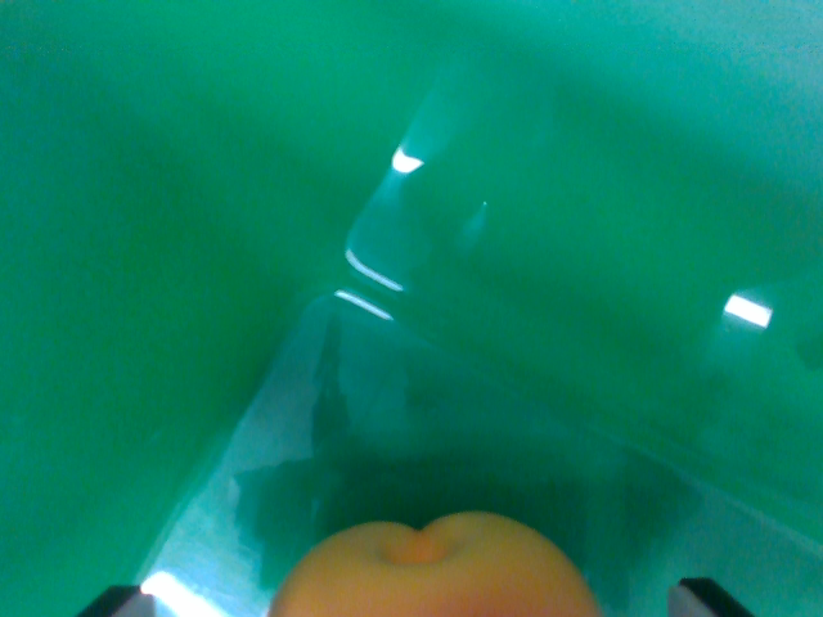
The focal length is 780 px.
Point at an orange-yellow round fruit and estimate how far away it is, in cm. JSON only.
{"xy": [431, 566], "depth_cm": 13.0}
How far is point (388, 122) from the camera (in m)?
0.173
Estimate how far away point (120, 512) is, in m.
0.160
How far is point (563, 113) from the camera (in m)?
0.172
